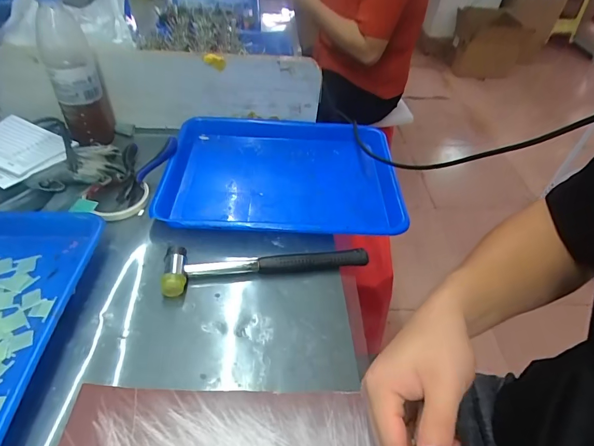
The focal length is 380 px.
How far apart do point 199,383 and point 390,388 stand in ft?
0.61

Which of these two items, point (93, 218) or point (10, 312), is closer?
point (10, 312)

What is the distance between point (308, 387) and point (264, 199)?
0.26 metres

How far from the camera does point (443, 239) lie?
1.55 metres

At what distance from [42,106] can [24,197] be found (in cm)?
19.1

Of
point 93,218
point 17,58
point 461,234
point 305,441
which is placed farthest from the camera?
point 461,234

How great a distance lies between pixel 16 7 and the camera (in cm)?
58.6

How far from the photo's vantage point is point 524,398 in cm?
42.9

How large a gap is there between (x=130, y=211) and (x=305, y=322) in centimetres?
27.5

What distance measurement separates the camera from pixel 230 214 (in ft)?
1.72

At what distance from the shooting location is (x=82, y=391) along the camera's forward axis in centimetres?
34.4

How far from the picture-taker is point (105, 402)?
13.51 inches

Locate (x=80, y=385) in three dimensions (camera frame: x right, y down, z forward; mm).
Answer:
(-195, 146, 346)

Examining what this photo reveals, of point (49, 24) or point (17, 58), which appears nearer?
point (49, 24)

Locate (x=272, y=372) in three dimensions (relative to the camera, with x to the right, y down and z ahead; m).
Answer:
(-0.024, 0.147, 0.378)

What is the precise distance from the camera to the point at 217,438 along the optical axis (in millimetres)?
333

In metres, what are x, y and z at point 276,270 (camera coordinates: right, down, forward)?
(-0.025, 0.057, 0.459)

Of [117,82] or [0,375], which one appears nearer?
[0,375]

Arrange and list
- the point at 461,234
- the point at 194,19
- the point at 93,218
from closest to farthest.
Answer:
the point at 93,218
the point at 194,19
the point at 461,234

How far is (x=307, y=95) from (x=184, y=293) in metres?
0.37

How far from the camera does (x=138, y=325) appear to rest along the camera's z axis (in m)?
0.40

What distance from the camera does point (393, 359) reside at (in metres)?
0.29

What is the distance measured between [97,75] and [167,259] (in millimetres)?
322
